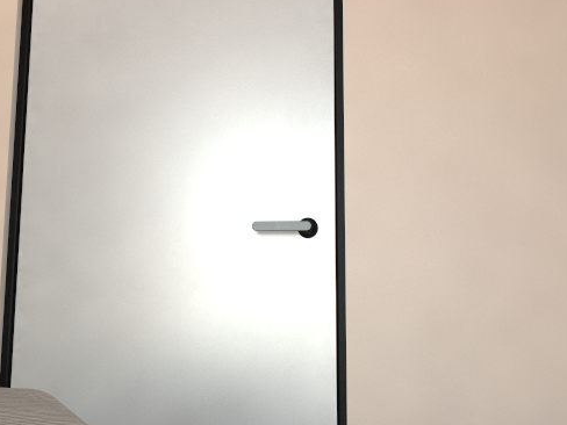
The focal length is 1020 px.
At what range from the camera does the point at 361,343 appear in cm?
288

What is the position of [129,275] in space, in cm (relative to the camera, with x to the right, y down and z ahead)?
(-45, 18, 302)

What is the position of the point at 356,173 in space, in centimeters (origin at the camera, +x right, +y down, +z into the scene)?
(21, -11, 295)

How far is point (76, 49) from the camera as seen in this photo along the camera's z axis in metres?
3.13

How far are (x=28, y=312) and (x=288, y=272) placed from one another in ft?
2.53

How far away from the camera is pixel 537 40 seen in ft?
9.69

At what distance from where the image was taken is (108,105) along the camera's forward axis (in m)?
3.09

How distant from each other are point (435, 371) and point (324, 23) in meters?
1.07

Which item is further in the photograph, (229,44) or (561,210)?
(229,44)

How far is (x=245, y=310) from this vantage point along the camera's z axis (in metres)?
2.98

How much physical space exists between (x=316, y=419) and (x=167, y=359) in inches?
18.0

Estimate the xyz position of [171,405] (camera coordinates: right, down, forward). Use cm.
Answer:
(-32, 55, 296)

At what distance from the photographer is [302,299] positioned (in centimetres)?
297

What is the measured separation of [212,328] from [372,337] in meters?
0.46

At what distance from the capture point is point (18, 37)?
10.2ft

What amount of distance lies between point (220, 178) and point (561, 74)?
1043 mm

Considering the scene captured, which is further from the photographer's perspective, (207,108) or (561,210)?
(207,108)

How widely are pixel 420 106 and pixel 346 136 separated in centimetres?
23

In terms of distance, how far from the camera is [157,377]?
2.97m

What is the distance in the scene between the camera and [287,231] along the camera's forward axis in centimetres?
300
